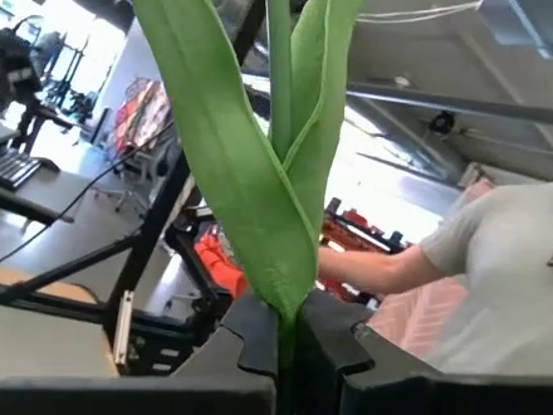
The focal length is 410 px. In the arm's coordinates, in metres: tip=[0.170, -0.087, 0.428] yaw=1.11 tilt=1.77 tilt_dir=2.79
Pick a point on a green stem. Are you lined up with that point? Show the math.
Green stem: pixel (279, 20)
Where the gripper would land if lowered straight down: below the image
Error right in the image ≈ -0.031 m
Error up in the image ≈ -0.008 m, ignoring height (the point only appears above the landing spot because of the viewpoint)
Image right, in the arm's axes = (cos(yaw), sin(yaw)) = (cos(1.11), sin(1.11)) = (0.445, 0.896)
Image up, in the arm's axes = (-sin(yaw), cos(yaw)) = (-0.896, 0.445)
Move = error right · image right + error up · image up = -0.031 · (0.445, 0.896) + (-0.008) · (-0.896, 0.445) = (-0.007, -0.031) m
Goal = tip + move = (0.170, -0.087) + (-0.007, -0.031) = (0.163, -0.118) m
Length of the move = √((-0.007)² + (-0.031)²) = 0.032 m
Lined up (within 0.02 m)? 0.032 ≥ 0.02, so no
